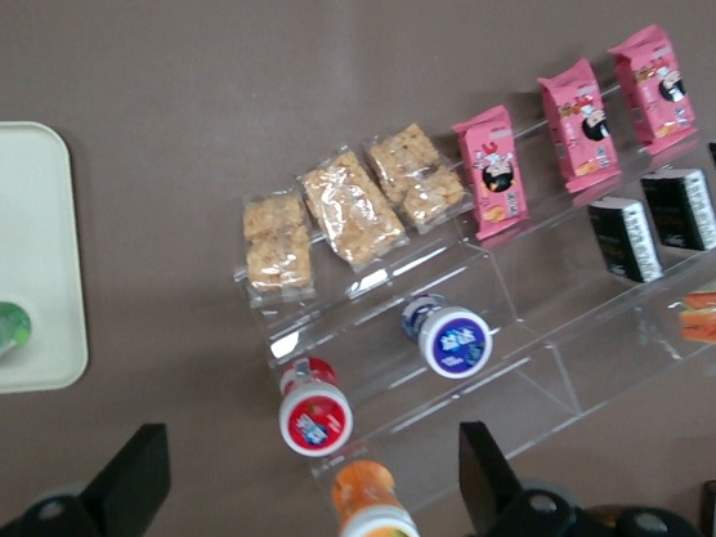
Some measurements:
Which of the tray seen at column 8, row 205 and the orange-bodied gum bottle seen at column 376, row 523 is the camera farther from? tray
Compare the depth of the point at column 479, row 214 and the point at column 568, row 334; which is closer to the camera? point at column 479, row 214
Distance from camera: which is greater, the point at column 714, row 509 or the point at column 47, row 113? point at column 714, row 509
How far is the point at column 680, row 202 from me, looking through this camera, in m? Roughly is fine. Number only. 0.44
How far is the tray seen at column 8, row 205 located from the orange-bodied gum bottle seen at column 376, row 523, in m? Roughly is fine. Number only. 0.45
